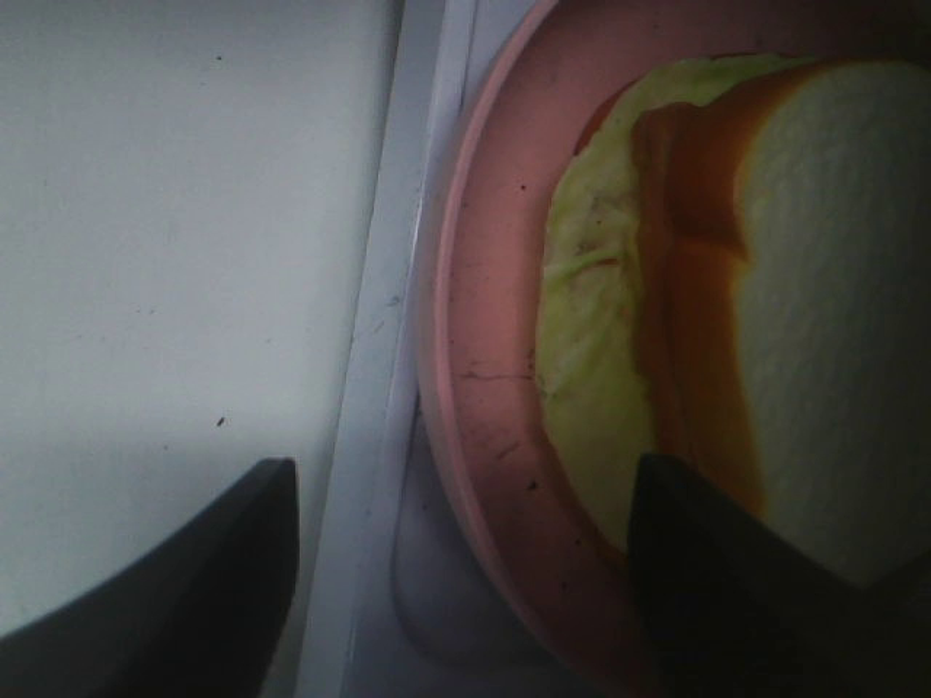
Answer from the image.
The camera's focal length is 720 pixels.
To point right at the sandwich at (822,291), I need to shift 9 centimetres right and 2 centimetres up.
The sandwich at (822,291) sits 18 centimetres from the camera.
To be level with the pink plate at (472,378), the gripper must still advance 6 centimetres.
